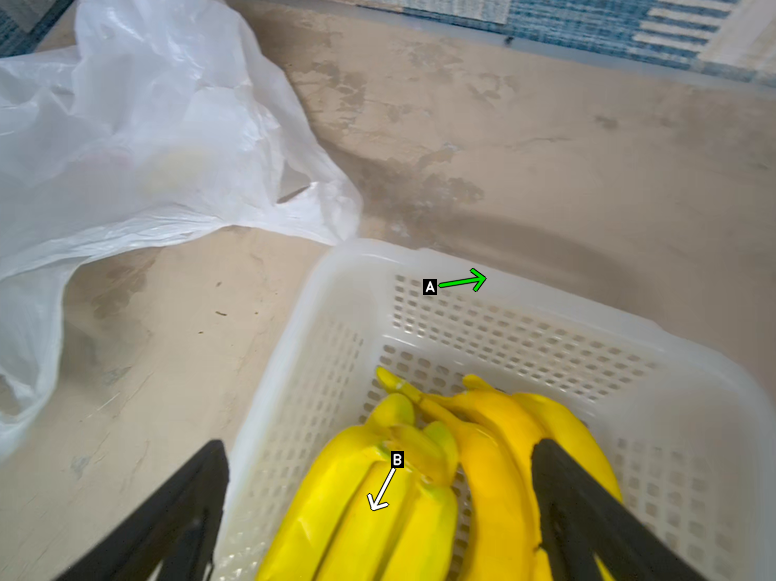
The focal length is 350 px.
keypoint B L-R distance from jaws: 0.6 cm left
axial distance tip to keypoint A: 13.5 cm
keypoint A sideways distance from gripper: 6.3 cm right
